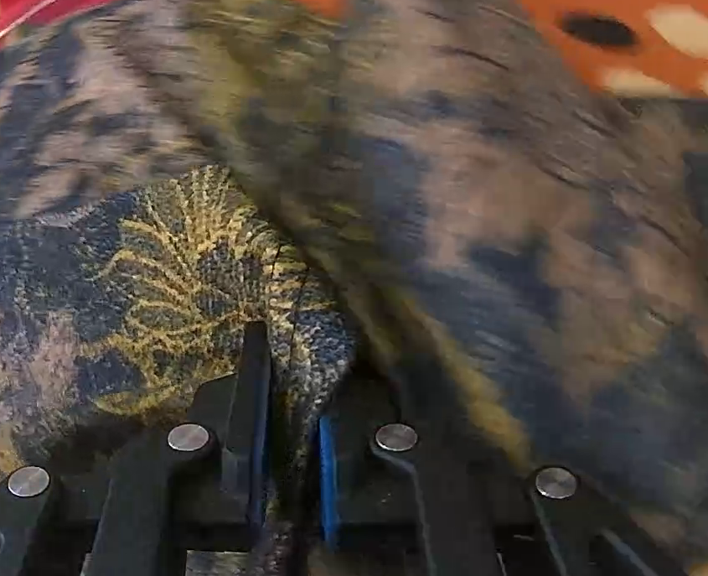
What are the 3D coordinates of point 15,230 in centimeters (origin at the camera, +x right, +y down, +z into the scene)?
(-12.6, -1.7, 16.3)

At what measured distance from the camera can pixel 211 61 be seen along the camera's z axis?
167 millimetres

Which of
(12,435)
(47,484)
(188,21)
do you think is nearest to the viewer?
(47,484)

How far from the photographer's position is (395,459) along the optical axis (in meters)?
0.080

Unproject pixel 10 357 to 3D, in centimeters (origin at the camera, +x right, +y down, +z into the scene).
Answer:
(-11.5, 2.8, 14.7)

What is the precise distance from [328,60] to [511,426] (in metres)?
0.129

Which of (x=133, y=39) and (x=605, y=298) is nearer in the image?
(x=605, y=298)

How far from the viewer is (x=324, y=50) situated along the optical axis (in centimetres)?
16.7

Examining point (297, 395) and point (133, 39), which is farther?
point (133, 39)

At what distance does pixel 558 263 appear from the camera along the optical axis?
110 millimetres

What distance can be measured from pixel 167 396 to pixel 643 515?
12.0 cm

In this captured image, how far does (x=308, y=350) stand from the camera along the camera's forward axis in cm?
10.7

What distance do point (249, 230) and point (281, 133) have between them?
41 mm

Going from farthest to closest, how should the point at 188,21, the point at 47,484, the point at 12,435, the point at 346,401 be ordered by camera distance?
1. the point at 188,21
2. the point at 12,435
3. the point at 346,401
4. the point at 47,484

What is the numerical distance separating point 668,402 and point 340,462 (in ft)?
0.225

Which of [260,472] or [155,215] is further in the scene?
[155,215]

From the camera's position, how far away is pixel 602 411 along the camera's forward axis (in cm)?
9.9

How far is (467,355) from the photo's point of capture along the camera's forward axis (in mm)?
113

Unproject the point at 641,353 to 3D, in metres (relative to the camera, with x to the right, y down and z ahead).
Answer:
(0.062, 0.016, 0.099)

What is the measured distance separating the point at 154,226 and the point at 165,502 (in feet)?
0.318

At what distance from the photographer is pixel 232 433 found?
0.085 m

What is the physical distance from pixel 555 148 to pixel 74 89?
185 millimetres

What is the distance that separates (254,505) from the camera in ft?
0.244
